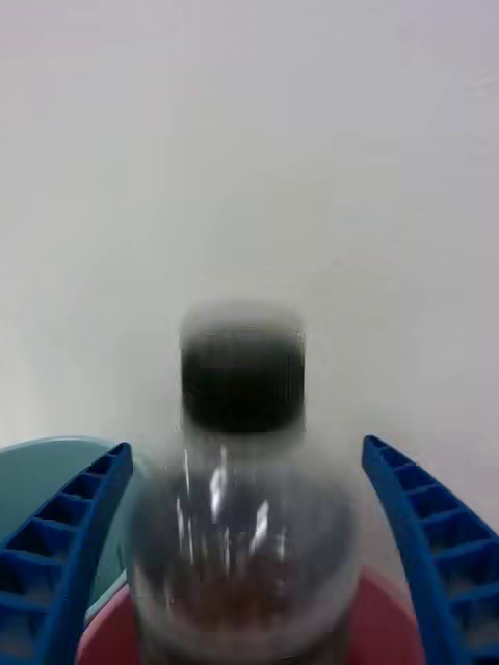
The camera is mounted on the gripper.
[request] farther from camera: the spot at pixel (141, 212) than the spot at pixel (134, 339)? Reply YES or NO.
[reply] NO
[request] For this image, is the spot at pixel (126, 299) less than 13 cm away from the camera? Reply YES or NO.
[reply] NO
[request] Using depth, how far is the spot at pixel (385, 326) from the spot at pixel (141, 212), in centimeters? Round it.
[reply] approximately 15 cm
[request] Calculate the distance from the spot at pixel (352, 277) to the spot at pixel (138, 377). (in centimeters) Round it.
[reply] approximately 17 cm
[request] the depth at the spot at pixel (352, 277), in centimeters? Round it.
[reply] approximately 19 cm
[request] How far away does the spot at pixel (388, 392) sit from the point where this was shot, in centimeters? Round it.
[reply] approximately 20 cm
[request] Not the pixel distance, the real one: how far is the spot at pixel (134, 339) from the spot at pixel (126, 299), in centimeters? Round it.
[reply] approximately 3 cm
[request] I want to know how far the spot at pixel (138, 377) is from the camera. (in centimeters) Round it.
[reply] approximately 29 cm
